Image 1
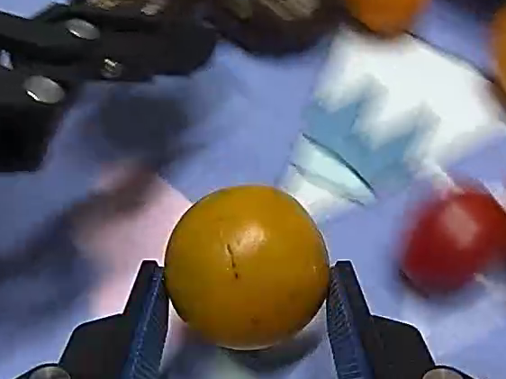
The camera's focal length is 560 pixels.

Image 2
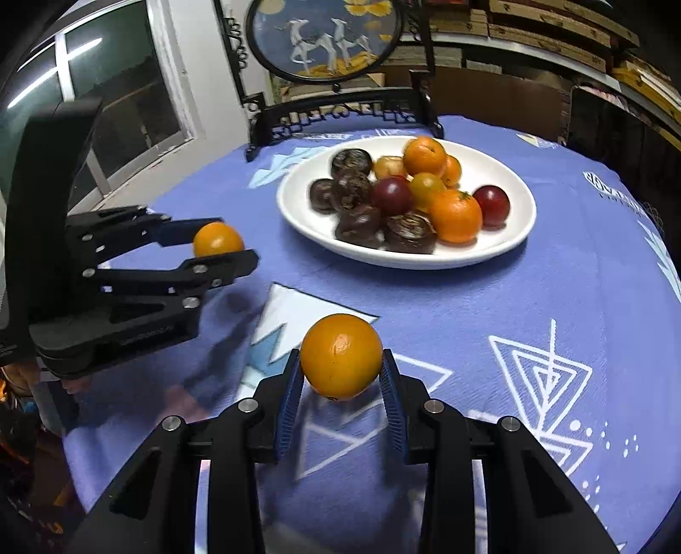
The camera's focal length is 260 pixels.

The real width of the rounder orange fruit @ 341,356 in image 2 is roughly 4 cm.
